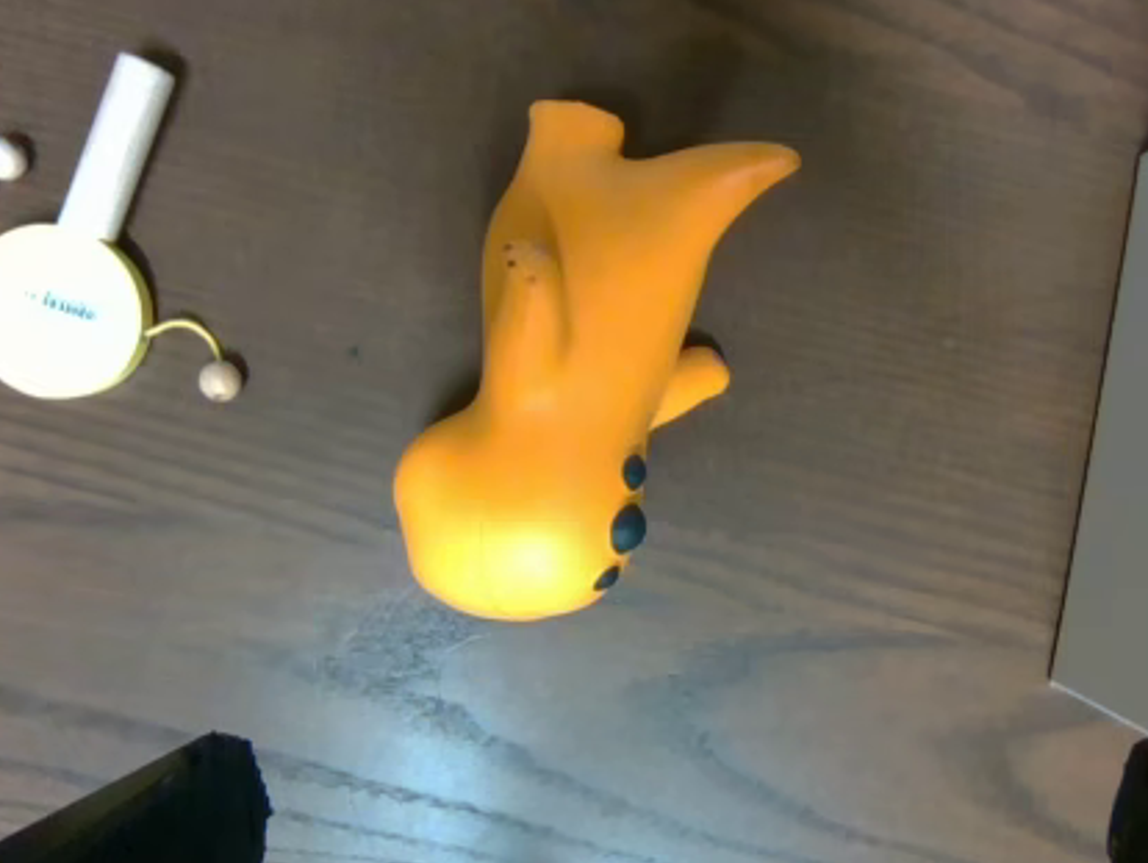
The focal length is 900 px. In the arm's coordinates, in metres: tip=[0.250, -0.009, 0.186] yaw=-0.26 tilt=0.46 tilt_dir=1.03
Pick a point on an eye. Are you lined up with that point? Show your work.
Eye: pixel (628, 523)
Going straight down, the gripper lands at: (595, 588)
Offset right in the image ~ 0.009 m
Offset up in the image ~ 0.018 m
Image right, in the arm's axes = (cos(yaw), sin(yaw)) = (cos(-0.26), sin(-0.26)) = (0.966, -0.257)
Image up, in the arm's axes = (-sin(yaw), cos(yaw)) = (0.257, 0.966)
Move = offset right * image right + offset up * image up = 0.009 * (0.966, -0.257) + 0.018 * (0.257, 0.966) = (0.013, 0.015) m
Goal = tip + move = (0.250, -0.009) + (0.013, 0.015) = (0.263, 0.006) m
Length of the move = sqrt(0.013**2 + 0.015**2) = 0.01985 m
Lined up (within 0.02 m)? 0.01985 < 0.02, so yes
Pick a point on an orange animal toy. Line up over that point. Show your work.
Orange animal toy: pixel (522, 470)
Going straight down, the gripper lands at: (595, 588)
Offset right in the image ~ -0.019 m
Offset up in the image ~ 0.031 m
Image right, in the arm's axes = (cos(yaw), sin(yaw)) = (cos(-0.26), sin(-0.26)) = (0.966, -0.257)
Image up, in the arm's axes = (-sin(yaw), cos(yaw)) = (0.257, 0.966)
Move = offset right * image right + offset up * image up = -0.019 * (0.966, -0.257) + 0.031 * (0.257, 0.966) = (-0.010, 0.035) m
Goal = tip + move = (0.250, -0.009) + (-0.010, 0.035) = (0.240, 0.026) m
Length of the move = sqrt((-0.010)**2 + 0.035**2) = 0.036 m
Lined up already (within 0.02 m)? 0.036 >= 0.02, so no
